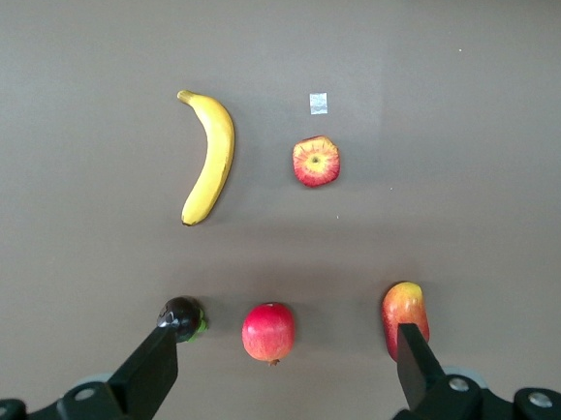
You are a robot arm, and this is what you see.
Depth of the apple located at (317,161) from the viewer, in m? 0.491 m.
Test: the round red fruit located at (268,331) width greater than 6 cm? Yep.
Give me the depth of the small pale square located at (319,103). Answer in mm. 540 mm.
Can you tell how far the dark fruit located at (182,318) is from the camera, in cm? 52.3 cm.
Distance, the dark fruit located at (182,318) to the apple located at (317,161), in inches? 11.4 in.
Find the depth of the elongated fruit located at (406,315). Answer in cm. 52.7 cm.
